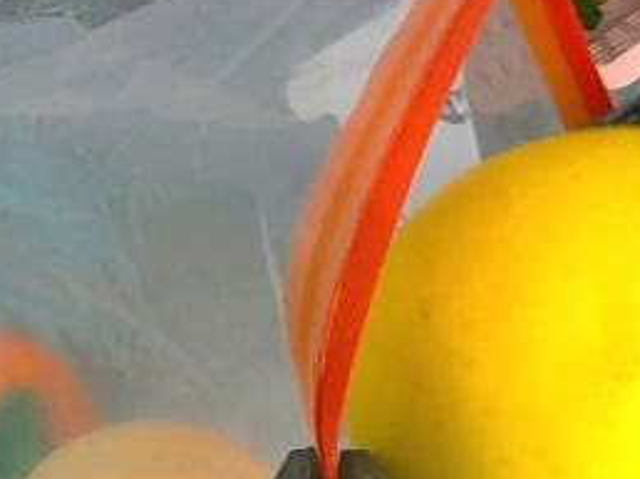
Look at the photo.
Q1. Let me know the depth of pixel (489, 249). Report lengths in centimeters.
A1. Depth: 14.1 centimeters.

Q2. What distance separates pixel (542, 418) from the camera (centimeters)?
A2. 12.9 centimeters or so.

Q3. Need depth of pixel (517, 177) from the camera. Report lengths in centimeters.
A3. It's roughly 14.7 centimeters from the lens.

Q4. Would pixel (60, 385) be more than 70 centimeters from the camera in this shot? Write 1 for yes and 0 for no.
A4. 0

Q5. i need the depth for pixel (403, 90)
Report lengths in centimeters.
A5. Pixel (403, 90) sits about 14.0 centimeters away.

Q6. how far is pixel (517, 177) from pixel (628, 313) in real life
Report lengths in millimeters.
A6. Around 29 millimeters.

